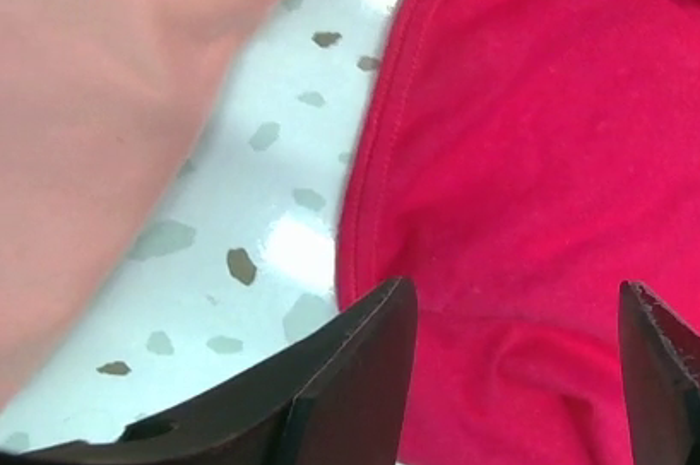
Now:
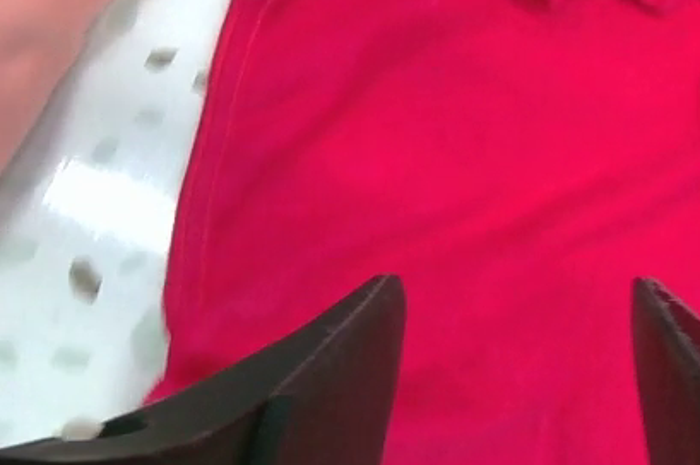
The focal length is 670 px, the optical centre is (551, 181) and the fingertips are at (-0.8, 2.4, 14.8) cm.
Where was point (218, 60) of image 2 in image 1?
[392, 49]
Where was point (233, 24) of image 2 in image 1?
[410, 11]
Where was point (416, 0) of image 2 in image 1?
out of view
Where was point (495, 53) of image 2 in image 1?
[646, 47]
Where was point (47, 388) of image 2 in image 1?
[202, 376]
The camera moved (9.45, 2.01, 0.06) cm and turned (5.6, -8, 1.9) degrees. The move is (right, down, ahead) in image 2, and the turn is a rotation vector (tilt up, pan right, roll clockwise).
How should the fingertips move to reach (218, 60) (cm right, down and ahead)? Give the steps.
Same point in image 1: (392, 49)
Lens distortion: small
Without the rotation = (392, 49) rotated by (-5.6, 8, -1.9) degrees = (487, 122)
Disparity in x = 487 − 218 = 269 px
Pixels from centre = 487 − 551 = -64 px
Depth = (focal length × move right − pixels from centre × move ahead) / disparity = (670 × 9.45 − (-64) × 0.06) / 269 = (6331.5 − (-3.84)) / 269 = 6335.34 / 269 = 23.6 cm
Right of the camera = (x − centre x) × depth / focal length = (218 − 551) × 23.6 / 670 = -11.7 cm
Down from the camera = (y − centre y) × depth / focal length = (60 − 181) × 23.6 / 670 = -4.3 cm
Offset = (right, down, depth) − fingertips = (-11.7, -4.3, 23.6) − (-0.8, 2.4, 14.8) = (-10.9, -6.7, 8.8) cm
Would the fingertips close on that exact spot? no
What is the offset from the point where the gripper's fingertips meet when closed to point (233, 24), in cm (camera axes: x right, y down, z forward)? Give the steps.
Same point in image 1: (410, 11)
Lens distortion: small
Without the rotation = (410, 11) rotated by (-5.6, 8, -1.9) degrees = (503, 85)
Disparity in x = 503 − 233 = 270 px
Pixels from centre = 503 − 551 = -48 px
Depth = (focal length × move right − pixels from centre × move ahead) / disparity = (670 × 9.45 − (-48) × 0.06) / 270 = (6331.5 − (-2.88)) / 270 = 6334.38 / 270 = 23.5 cm
Right of the camera = (x − centre x) × depth / focal length = (233 − 551) × 23.5 / 670 = -11.2 cm
Down from the camera = (y − centre y) × depth / focal length = (24 − 181) × 23.5 / 670 = -5.5 cm
Offset = (right, down, depth) − fingertips = (-11.2, -5.5, 23.5) − (-0.8, 2.4, 14.8) = (-10.4, -7.9, 8.7) cm
Would the fingertips close on that exact spot? no
